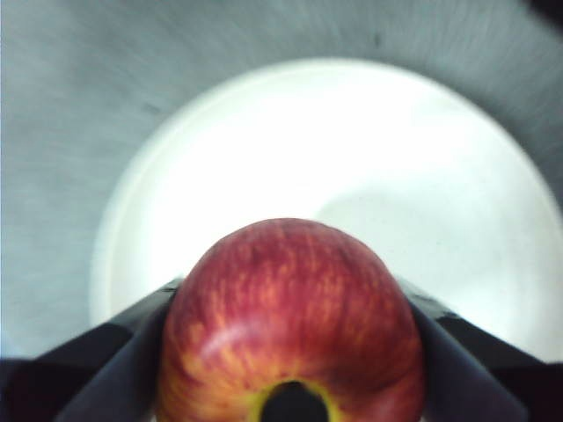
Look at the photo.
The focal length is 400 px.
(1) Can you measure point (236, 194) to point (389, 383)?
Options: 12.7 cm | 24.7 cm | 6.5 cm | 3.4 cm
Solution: 12.7 cm
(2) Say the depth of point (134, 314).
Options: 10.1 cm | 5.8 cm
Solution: 10.1 cm
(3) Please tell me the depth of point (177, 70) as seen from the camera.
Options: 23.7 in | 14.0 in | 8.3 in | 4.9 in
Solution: 8.3 in
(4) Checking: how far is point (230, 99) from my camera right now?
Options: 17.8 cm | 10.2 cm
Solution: 17.8 cm
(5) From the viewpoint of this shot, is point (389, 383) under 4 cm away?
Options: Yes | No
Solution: No
